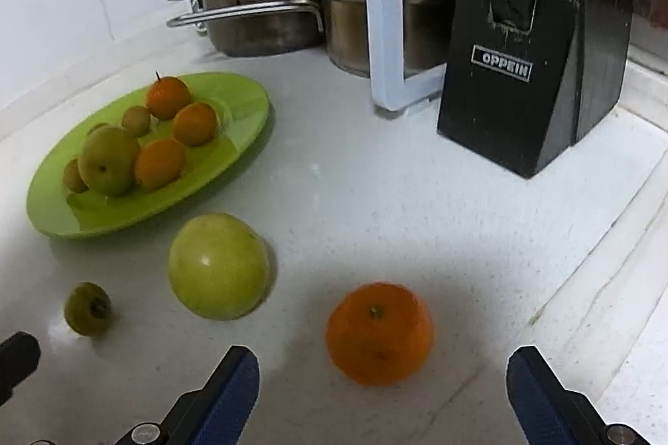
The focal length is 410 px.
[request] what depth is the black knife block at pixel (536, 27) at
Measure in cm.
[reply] Approximately 19.7 centimeters.
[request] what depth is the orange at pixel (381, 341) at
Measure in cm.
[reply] Approximately 14.5 centimeters.
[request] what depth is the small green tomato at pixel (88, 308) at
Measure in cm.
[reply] Approximately 16.6 centimeters.
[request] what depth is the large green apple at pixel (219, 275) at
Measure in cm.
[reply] Approximately 16.5 centimeters.
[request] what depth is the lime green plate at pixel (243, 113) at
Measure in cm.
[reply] Approximately 29.8 centimeters.
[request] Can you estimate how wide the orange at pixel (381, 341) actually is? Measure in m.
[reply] Approximately 0.041 meters.
